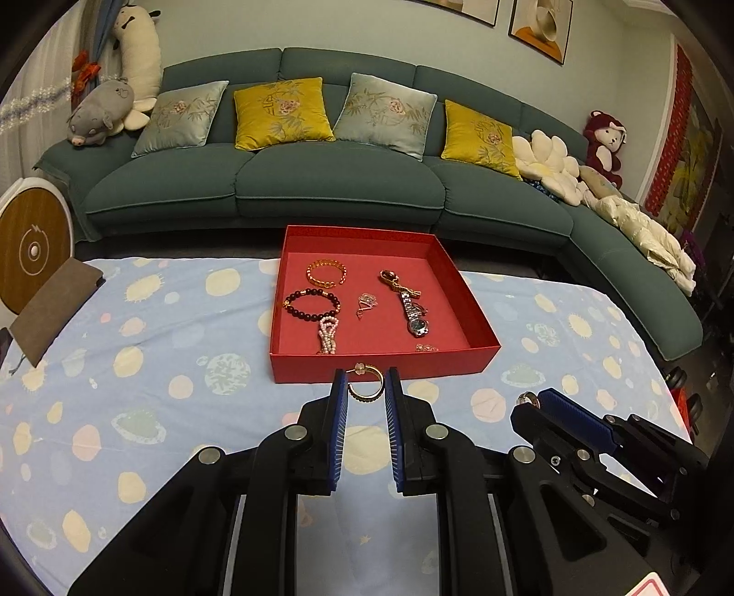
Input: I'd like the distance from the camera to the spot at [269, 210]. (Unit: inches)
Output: Estimated at 32.7 inches.
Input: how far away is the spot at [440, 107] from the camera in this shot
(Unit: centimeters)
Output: Somewhere near 115.8 centimeters.
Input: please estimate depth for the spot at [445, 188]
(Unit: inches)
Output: It's 36.3 inches away.
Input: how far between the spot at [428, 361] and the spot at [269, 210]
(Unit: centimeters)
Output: I'd say 76.2 centimeters.
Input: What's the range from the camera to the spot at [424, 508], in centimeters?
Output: The camera is 19.9 centimeters from the spot at [424, 508].
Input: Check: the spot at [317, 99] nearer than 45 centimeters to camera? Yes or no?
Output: no
